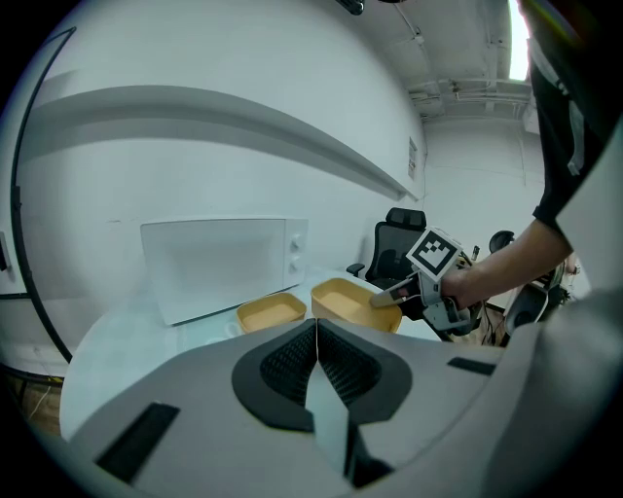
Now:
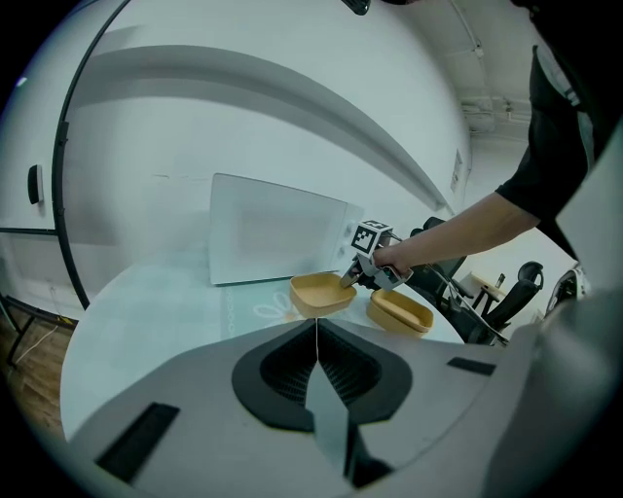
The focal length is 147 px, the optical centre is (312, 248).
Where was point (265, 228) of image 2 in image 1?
[201, 264]
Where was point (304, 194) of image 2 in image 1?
[233, 222]
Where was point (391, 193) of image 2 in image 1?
[349, 193]
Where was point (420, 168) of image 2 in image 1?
[372, 164]
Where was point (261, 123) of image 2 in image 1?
[200, 150]
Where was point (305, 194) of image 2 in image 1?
[234, 222]
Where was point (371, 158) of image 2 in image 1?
[320, 163]
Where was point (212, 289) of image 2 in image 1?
[169, 329]
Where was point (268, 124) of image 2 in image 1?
[207, 150]
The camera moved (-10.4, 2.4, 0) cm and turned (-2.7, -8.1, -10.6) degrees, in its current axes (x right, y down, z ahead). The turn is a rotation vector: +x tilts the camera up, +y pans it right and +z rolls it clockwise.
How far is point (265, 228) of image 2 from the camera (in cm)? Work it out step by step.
Match in image 1: (201, 264)
Lens distortion: too large to triangulate
Depth by eye ≈ 31.8 cm
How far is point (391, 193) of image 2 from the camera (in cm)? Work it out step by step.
Match in image 1: (349, 193)
Lens distortion: too large to triangulate
Depth by eye ≈ 106.6 cm
